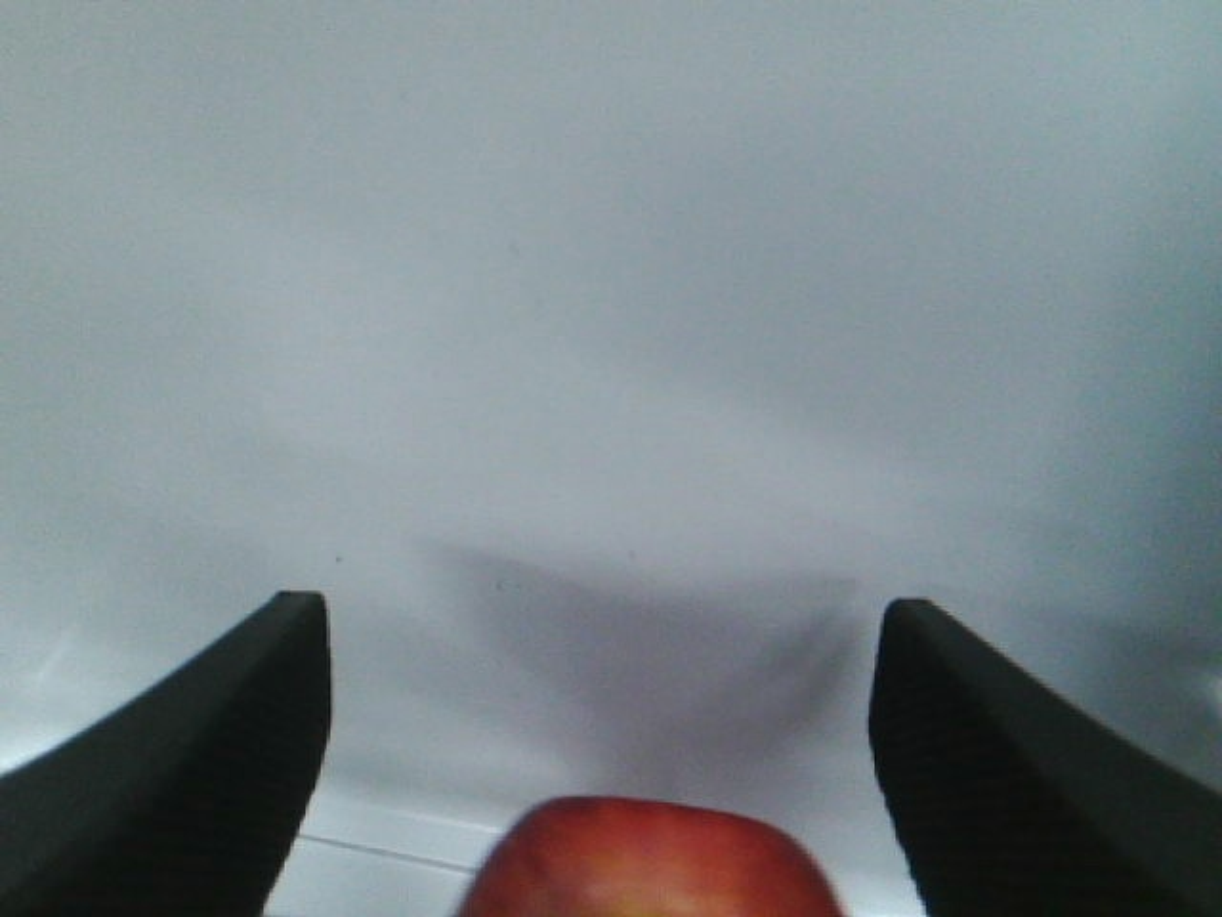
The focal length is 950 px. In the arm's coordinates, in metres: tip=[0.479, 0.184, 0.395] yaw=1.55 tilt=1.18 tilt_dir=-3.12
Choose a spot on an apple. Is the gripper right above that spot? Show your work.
Apple: at (650, 862)
Going straight down, the gripper lands at: (630, 825)
Error right in the image ≈ 0.003 m
Error up in the image ≈ -0.006 m
Image right, in the arm's axes = (cos(yaw), sin(yaw)) = (cos(1.55), sin(1.55)) = (0.021, 1.000)
Image up, in the arm's axes = (-sin(yaw), cos(yaw)) = (-1.000, 0.021)
Move = error right × image right + error up × image up = 0.003 × (0.021, 1.000) + (-0.006) × (-1.000, 0.021) = (0.006, 0.003) m
Goal = tip + move = (0.479, 0.184) + (0.006, 0.003) = (0.485, 0.187) m
Length of the move = √(0.006² + 0.003²) = 0.007 m
Lined up (within 0.02 m)? 0.007 < 0.02, so yes
